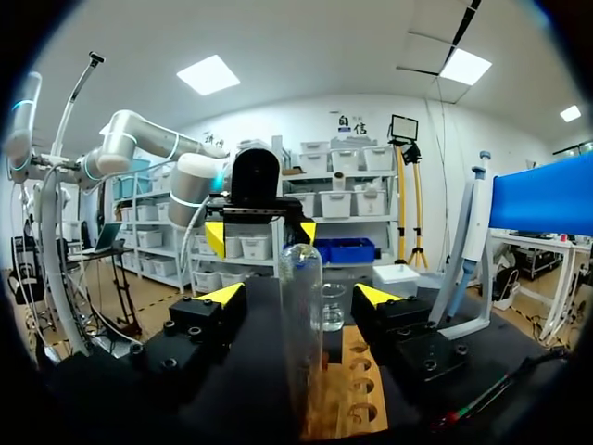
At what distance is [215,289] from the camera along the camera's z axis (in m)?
2.011

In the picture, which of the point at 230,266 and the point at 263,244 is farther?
the point at 230,266

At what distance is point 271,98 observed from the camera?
93.67 inches

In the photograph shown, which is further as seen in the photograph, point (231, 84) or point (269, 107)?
point (269, 107)

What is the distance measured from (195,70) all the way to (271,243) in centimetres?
214.7

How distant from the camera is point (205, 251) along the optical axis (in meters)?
2.137

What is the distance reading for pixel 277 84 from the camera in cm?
207.2

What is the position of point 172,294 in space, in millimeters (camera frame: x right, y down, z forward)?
(-1673, 1022, 2014)

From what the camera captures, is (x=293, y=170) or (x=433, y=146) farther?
(x=433, y=146)

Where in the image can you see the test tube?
(301, 315)

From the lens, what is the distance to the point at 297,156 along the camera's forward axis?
2.378 meters

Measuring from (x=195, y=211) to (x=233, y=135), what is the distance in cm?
258.3

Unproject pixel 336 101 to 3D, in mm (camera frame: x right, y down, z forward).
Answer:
(489, -1549, 2290)

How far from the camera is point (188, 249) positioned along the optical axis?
2.125 m

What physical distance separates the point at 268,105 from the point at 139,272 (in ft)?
11.199

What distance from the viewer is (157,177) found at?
2.247 meters

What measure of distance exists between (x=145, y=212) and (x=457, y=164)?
14.995 feet

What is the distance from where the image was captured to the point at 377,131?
219.2cm
